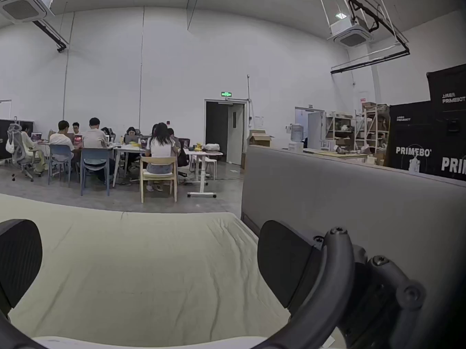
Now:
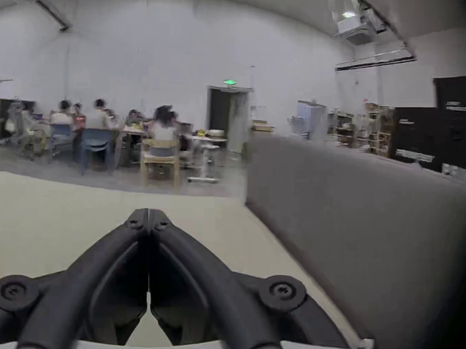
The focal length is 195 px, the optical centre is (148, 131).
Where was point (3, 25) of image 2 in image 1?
[1, 44]
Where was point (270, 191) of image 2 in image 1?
[266, 206]
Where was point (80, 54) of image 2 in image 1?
[77, 73]
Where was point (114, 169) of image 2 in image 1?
[113, 188]
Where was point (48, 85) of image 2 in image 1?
[47, 104]
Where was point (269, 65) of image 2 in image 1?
[265, 75]
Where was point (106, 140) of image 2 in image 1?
[105, 160]
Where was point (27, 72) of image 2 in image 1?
[25, 91]
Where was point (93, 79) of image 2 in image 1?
[91, 98]
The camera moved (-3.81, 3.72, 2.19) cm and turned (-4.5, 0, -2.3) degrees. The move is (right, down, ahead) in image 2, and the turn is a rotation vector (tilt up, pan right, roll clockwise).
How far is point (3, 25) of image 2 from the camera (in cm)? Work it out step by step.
In image 1: (1, 44)
Lens distortion: too large to triangulate
Depth: about 585.9 cm
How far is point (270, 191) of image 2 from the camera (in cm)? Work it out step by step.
In image 1: (266, 206)
Lens distortion: too large to triangulate
Depth: about 92.7 cm
